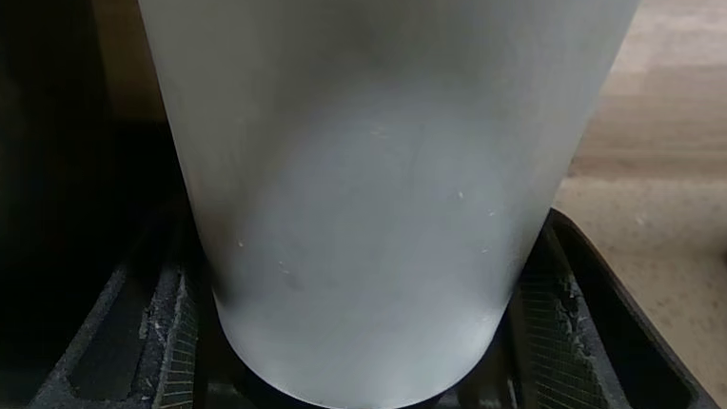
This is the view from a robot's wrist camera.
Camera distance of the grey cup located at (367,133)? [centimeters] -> About 7.9 cm.
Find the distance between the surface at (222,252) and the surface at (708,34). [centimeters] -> About 18.6 cm.
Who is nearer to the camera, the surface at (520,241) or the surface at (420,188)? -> The surface at (420,188).
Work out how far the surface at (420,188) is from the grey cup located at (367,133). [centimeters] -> About 1.2 cm.
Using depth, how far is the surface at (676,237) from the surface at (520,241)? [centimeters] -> About 18.2 cm.
